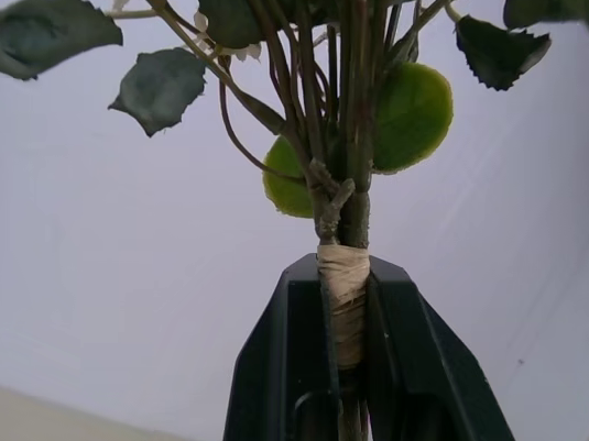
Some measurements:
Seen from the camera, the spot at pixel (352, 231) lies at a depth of 9 centimetres.
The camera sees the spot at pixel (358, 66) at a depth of 9 centimetres.
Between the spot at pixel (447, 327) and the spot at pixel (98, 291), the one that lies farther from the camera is the spot at pixel (98, 291).
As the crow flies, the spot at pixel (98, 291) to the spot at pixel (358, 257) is 53 centimetres.
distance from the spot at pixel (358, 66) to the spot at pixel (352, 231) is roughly 3 centimetres
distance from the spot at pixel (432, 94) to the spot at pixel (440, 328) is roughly 5 centimetres
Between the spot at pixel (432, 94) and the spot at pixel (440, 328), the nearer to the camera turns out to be the spot at pixel (440, 328).
